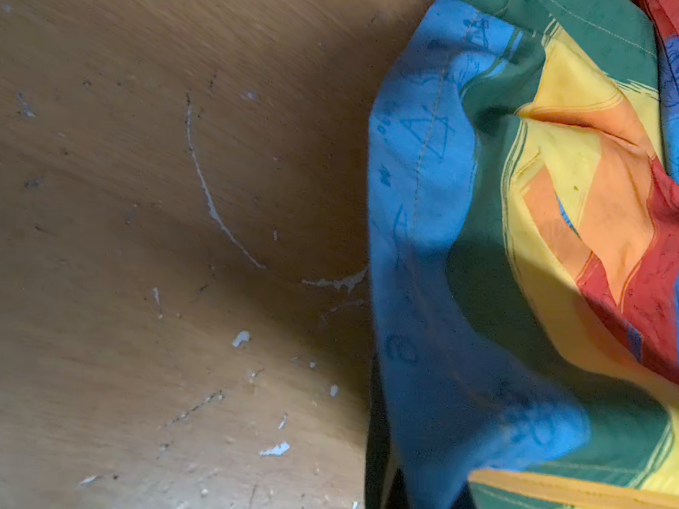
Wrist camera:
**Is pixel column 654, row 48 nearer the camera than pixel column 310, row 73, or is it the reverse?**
pixel column 310, row 73

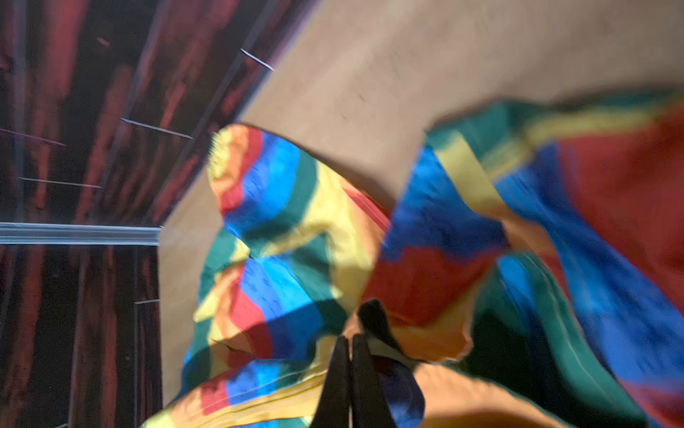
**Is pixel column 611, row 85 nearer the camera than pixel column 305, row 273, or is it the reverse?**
pixel column 611, row 85

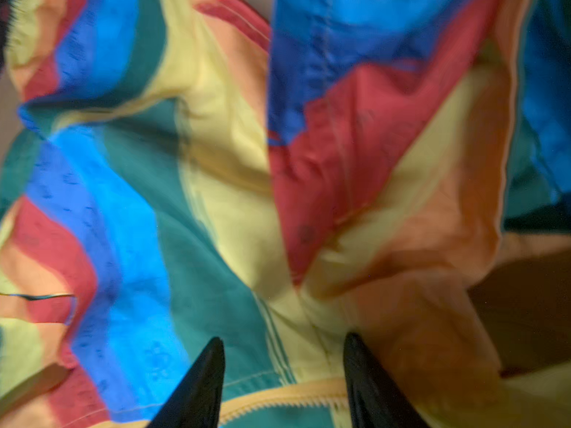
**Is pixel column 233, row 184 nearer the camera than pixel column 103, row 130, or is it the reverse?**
pixel column 233, row 184

